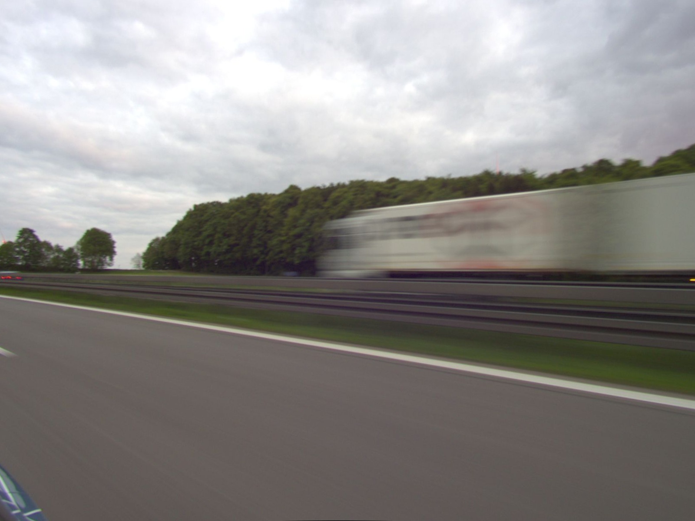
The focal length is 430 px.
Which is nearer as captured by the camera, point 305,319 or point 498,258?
point 305,319

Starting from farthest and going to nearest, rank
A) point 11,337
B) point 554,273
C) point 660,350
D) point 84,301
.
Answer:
point 84,301
point 554,273
point 11,337
point 660,350

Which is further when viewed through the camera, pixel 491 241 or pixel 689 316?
pixel 491 241

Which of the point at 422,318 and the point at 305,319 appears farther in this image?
the point at 305,319

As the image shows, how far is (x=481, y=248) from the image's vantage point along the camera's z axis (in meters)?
15.6

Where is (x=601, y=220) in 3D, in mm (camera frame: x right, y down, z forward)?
(7703, -1174, 13269)

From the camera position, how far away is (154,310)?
13527mm

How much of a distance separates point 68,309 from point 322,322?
1075 cm

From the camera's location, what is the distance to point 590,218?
13.4 m

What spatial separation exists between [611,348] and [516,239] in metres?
8.66

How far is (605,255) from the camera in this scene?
13.2 m

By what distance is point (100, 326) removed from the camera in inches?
420

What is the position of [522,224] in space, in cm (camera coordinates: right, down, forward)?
(591, -118, 1476)

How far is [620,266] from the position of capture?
13.0 metres

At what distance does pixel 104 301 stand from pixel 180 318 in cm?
745

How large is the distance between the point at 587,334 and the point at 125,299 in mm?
16647

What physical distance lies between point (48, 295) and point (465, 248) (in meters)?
19.9

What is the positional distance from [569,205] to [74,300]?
2031 centimetres

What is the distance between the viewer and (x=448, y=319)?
725cm

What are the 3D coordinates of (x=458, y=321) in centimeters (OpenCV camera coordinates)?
(181, 97, 710)

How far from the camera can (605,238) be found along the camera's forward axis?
13.2 meters

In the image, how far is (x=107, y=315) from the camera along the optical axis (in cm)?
1297

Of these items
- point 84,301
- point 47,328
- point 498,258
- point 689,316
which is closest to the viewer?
point 689,316
